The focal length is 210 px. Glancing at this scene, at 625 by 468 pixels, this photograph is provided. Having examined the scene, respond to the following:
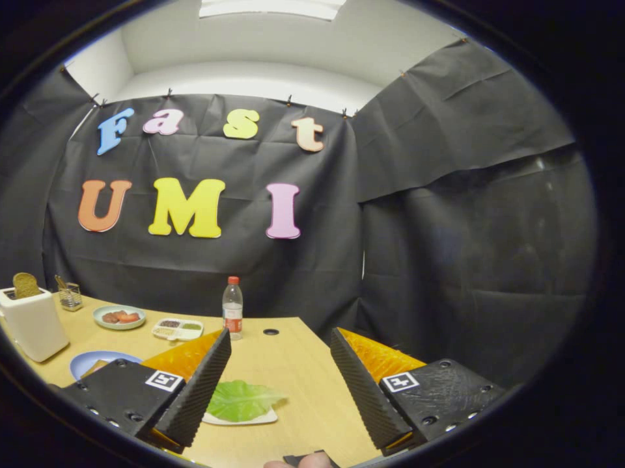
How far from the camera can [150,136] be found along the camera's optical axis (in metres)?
0.743

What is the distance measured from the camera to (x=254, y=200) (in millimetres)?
974

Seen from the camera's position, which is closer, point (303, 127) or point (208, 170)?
point (208, 170)

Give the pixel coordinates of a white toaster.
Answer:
(33, 322)

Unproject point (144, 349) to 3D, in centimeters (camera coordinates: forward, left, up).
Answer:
(31.4, 41.3, -34.0)

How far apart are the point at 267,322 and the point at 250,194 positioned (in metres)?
0.670

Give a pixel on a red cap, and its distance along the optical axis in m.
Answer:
(234,281), 0.572 m

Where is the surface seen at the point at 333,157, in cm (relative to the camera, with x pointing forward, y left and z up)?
(113.8, -13.1, 50.6)

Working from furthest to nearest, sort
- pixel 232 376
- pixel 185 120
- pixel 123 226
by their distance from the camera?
1. pixel 185 120
2. pixel 123 226
3. pixel 232 376

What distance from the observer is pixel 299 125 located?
1.101m

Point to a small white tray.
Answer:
[258,420]

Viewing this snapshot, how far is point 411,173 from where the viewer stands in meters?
0.784

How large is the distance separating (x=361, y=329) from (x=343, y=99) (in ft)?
5.800

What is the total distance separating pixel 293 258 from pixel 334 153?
0.724m

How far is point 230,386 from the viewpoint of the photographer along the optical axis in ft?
0.894

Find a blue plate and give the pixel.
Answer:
(92, 361)

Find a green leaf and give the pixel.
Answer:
(241, 400)

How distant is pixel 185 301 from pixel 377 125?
1.416 meters

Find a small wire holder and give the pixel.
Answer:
[71,296]

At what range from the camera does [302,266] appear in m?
1.032

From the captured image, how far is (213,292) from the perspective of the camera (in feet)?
2.728

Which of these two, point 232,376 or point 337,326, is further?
point 337,326

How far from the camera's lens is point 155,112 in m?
0.738
